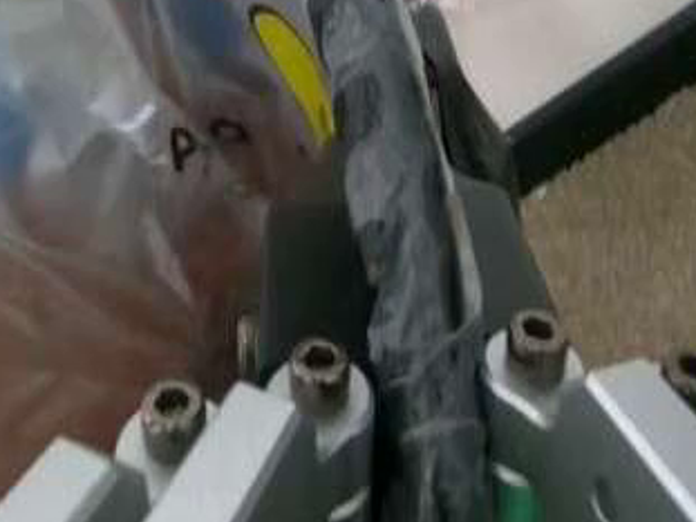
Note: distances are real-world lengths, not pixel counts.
### Determine the distance from the point at (605, 283) to the point at (538, 122). A rough figure will do.
9 cm

### Work out how far the point at (466, 368) is from the camera's viewpoint. A rough figure will do.
9 cm

### Of the point at (616, 222) and the point at (294, 312), which sits deeper in the scene?
The point at (616, 222)

### How far back from the lens is the point at (540, 460)? A rough figure will do.
9 cm

### In this picture, how far from the camera is the point at (614, 321)? A rough figure will do.
48 cm

### how far away is the point at (605, 283) from the camera in this shot
A rough figure will do.
50 cm

### At what distance from the camera does the point at (538, 122) appear? A rough figure will do.
52 cm

